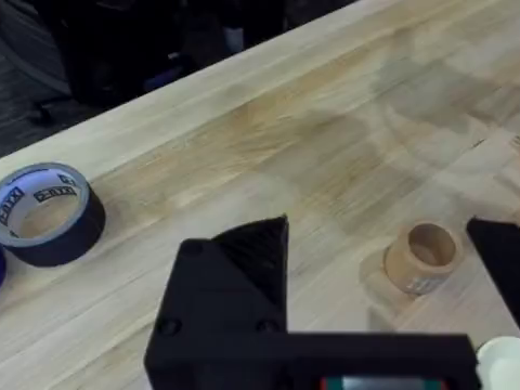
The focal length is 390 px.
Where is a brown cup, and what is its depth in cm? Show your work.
Location: (407, 270)
Opposite edges: (398, 287), (445, 228)
Size in the image = √((445 - 398)² + (287 - 228)²) = 75 px
True size ≈ 7.4 cm
Depth = focal length × true size / size in the image = 390 × 7.4 / 75 = 38.5 cm
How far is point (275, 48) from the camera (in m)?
0.583
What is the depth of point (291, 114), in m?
0.514
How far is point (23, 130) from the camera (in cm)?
155.0
